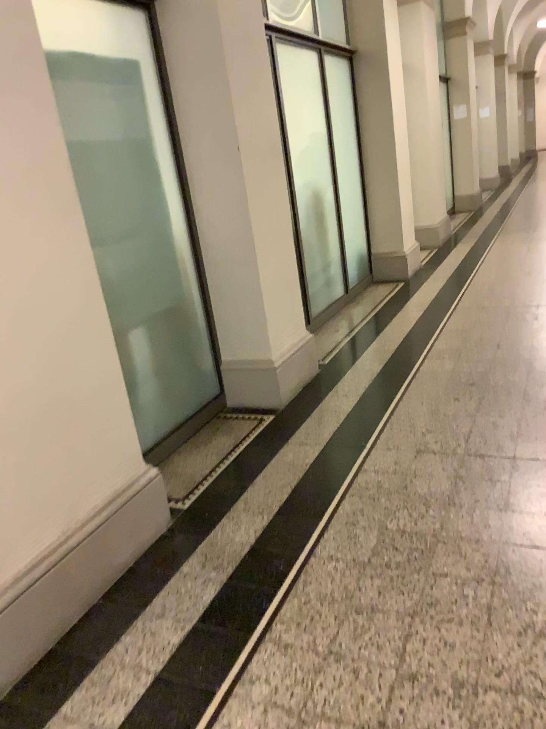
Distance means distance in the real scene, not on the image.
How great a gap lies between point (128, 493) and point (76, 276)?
81 cm

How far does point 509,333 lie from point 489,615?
261 cm

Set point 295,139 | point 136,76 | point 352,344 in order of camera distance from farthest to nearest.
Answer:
point 295,139 > point 352,344 > point 136,76

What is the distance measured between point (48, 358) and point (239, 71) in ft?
6.34

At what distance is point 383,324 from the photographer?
4.65 meters

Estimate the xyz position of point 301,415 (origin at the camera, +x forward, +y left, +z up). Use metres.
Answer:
(3.35, -0.16, -0.33)

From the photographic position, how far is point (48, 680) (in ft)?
5.73

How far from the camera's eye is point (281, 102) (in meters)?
4.37

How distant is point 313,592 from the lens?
1.93 metres

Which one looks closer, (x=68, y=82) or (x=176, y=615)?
(x=176, y=615)

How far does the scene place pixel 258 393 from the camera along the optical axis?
11.4 ft

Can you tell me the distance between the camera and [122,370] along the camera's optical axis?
2803mm

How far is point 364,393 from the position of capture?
3479mm

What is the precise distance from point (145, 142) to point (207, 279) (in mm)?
784

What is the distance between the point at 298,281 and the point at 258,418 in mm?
1189

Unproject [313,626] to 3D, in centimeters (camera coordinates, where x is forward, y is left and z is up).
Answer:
(180, -12, -80)

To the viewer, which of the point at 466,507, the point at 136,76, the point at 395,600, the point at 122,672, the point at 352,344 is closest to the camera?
the point at 122,672

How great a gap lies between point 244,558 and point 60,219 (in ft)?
4.34

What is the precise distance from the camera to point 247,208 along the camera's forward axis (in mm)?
3162

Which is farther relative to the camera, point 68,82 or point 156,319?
point 156,319

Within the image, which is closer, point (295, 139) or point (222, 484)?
point (222, 484)

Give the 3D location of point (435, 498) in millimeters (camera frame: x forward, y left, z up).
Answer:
(2354, -636, -551)

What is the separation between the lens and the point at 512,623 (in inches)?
67.3
